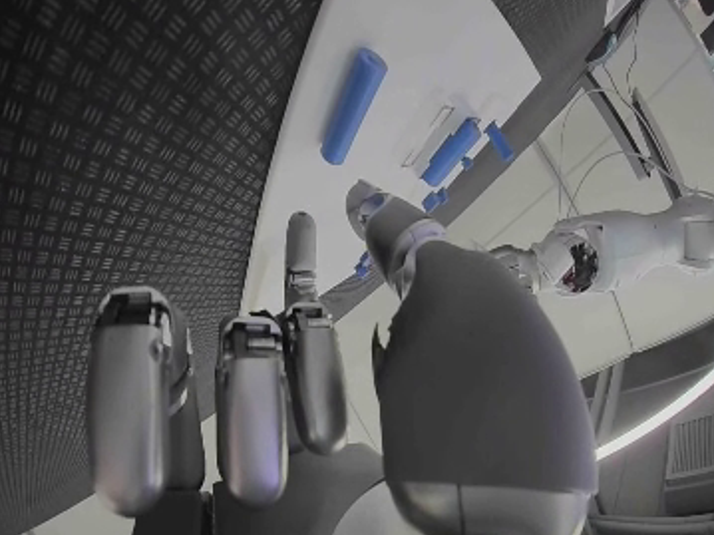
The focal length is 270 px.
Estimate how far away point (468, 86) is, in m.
0.18
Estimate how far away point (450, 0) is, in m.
0.10
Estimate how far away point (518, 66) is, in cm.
19.9
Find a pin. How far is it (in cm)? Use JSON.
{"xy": [353, 104], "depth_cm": 10.3}
